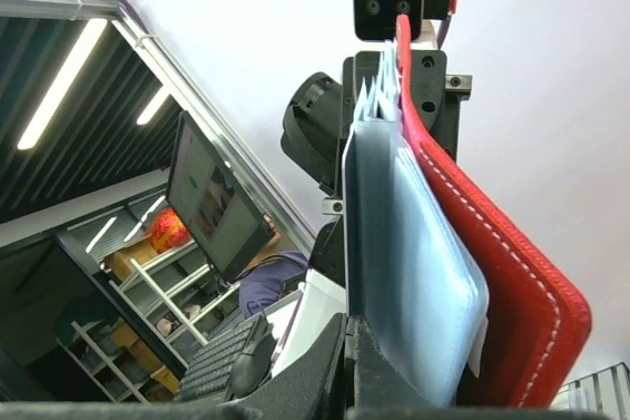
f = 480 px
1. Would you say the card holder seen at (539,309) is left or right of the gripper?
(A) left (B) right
B
